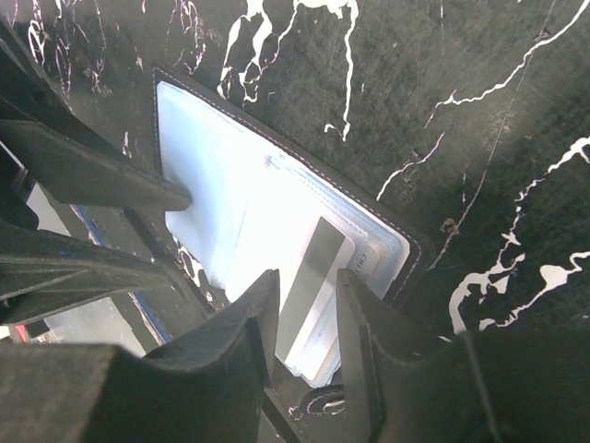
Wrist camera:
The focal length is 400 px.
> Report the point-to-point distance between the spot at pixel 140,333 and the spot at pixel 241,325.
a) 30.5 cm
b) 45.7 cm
a) 30.5 cm
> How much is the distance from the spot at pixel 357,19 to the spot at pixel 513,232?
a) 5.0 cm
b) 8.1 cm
b) 8.1 cm
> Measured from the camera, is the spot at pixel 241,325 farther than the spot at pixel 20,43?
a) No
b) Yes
a) No
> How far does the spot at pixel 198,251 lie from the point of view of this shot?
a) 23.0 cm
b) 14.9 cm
a) 23.0 cm
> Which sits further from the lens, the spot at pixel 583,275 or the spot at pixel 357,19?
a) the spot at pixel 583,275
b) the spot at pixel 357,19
b) the spot at pixel 357,19
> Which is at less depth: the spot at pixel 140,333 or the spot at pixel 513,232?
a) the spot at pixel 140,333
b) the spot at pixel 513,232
b) the spot at pixel 513,232
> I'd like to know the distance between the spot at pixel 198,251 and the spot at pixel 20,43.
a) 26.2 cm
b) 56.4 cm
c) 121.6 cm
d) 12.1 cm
a) 26.2 cm
